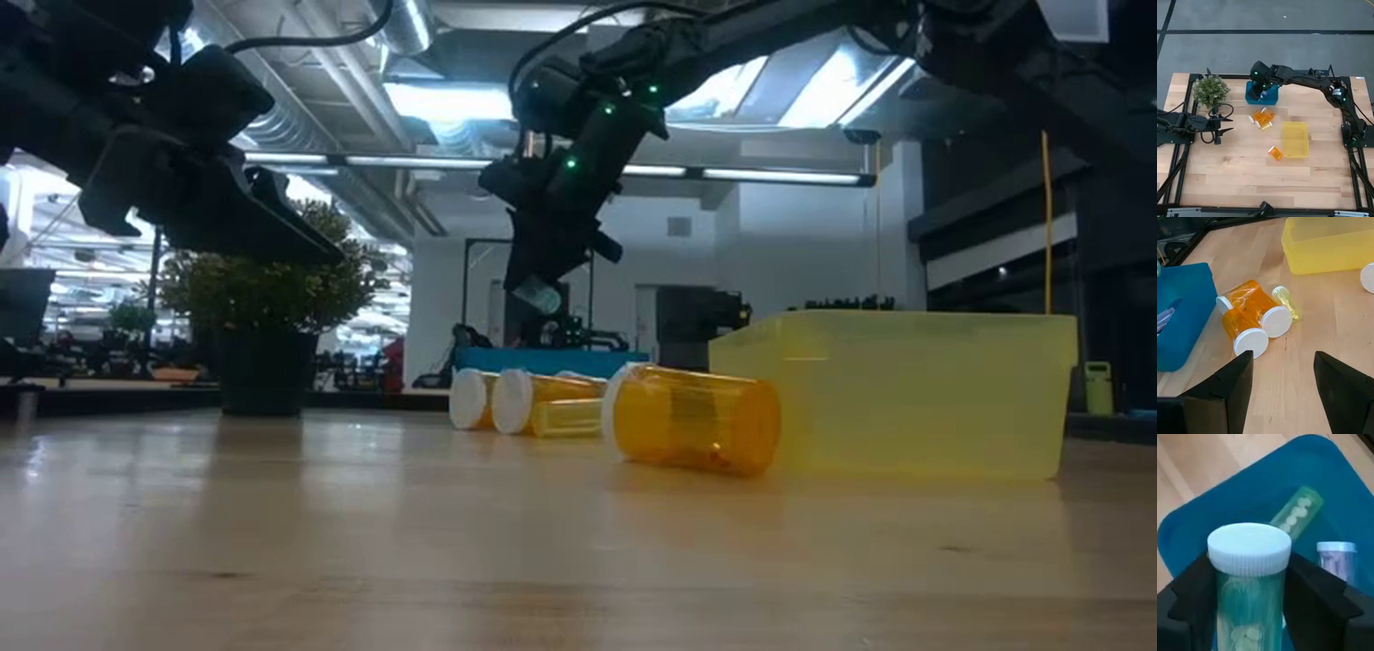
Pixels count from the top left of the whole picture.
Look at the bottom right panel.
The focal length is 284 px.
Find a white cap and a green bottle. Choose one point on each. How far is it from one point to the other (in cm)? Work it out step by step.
White cap: at (1249, 551), depth ≈ 8.5 cm
Green bottle: at (1296, 513), depth ≈ 21.3 cm
Gap across the image ≈ 4.8 cm
Depth gap = 21.3 − 8.5 = 12.8 cm
Total distance = √(gap across the image² + depth gap²) = √(4.8² + 12.8²) = 13.7 cm
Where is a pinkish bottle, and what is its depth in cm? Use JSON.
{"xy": [1335, 557], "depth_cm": 19.6}
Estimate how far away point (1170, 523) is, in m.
0.17
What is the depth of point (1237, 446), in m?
0.25
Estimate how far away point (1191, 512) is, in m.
0.18
